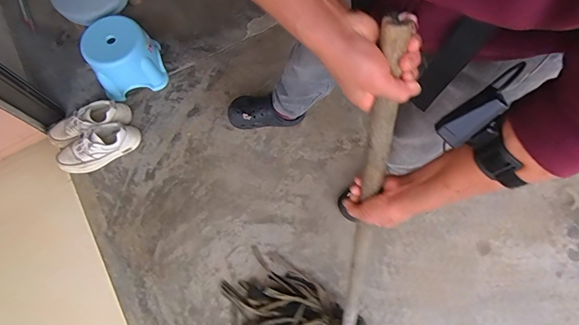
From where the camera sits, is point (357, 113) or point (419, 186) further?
point (357, 113)

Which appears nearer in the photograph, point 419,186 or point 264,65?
point 419,186

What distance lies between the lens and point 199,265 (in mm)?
1092

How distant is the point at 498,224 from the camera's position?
1117mm

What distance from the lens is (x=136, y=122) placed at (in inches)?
48.67

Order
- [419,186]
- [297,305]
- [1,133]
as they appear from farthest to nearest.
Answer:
1. [1,133]
2. [297,305]
3. [419,186]

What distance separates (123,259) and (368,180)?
921mm

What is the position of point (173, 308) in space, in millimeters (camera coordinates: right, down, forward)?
(-343, 432, 1060)

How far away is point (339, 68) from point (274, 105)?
78.9 centimetres

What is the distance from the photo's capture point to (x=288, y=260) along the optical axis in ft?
3.62

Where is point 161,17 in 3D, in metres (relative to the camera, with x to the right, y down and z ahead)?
(-0.488, -0.552, 1.370)

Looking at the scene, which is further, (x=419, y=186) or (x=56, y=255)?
(x=56, y=255)

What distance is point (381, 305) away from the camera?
1.05 metres

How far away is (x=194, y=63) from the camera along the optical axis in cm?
131.0

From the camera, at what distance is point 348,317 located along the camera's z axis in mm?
885

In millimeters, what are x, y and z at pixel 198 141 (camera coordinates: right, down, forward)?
(-308, -70, 1216)

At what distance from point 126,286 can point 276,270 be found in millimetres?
455

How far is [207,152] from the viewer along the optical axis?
120.7 centimetres

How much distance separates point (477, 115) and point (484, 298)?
0.90 meters

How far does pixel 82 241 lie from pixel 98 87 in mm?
549

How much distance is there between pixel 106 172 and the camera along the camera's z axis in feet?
3.91

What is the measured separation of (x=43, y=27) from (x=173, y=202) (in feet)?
2.83

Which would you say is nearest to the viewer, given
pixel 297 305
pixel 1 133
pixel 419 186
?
pixel 419 186
